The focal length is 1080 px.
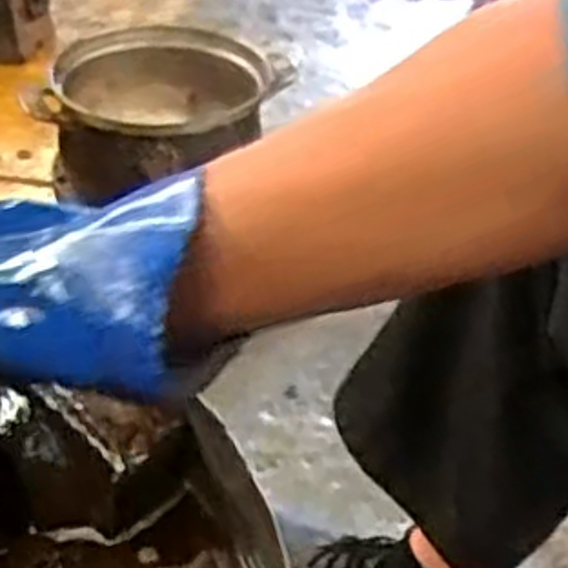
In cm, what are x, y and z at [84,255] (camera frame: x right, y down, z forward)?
(-7.2, -1.0, 38.8)

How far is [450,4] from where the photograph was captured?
7.592 feet

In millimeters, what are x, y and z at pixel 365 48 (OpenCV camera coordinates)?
(153, -458, 2216)

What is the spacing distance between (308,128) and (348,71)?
178.1cm

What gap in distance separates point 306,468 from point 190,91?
0.525 m

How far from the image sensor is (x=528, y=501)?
742mm

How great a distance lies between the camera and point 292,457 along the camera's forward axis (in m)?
1.139

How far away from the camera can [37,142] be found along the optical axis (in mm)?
1764

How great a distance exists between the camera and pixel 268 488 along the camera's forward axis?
3.589 feet

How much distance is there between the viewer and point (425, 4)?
2292 mm

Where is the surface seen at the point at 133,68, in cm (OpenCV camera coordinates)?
(-18.4, -26.0, 133.2)

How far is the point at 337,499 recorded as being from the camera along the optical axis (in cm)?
109.0

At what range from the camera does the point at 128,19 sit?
2.352m

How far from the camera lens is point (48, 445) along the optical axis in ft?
1.945
